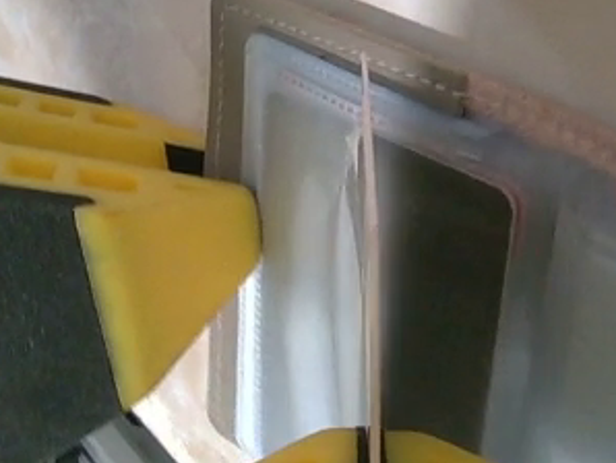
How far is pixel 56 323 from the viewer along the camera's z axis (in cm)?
12.7

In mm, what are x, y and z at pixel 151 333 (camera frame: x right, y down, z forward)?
(-25, 16, 134)

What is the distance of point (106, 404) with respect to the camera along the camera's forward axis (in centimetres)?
13.4

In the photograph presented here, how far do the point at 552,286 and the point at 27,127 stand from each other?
10.4cm

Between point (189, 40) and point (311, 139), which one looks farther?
point (189, 40)

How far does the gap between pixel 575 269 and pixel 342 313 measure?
0.045m

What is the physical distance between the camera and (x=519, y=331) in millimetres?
115

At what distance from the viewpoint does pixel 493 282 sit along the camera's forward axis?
4.56 inches

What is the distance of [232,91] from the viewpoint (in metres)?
0.155

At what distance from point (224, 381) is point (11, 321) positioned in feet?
0.221

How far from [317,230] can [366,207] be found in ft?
0.059

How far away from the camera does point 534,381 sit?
0.382 ft

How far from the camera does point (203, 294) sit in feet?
0.472

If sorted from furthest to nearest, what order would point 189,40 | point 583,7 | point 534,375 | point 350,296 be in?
point 189,40 > point 350,296 > point 534,375 > point 583,7

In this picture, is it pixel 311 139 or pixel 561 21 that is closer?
pixel 561 21

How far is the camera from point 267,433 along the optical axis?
172 mm

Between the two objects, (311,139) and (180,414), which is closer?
(311,139)

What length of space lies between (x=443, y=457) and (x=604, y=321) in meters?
0.034

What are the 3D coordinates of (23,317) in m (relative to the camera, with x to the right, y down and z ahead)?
(-0.042, 0.012, 0.125)

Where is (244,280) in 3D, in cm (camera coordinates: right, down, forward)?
(-1.1, 0.9, 15.3)

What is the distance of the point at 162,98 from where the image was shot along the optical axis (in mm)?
191

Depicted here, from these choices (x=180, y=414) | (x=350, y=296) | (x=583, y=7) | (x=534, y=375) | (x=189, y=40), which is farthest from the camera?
(x=180, y=414)

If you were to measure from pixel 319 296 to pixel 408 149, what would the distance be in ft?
0.114
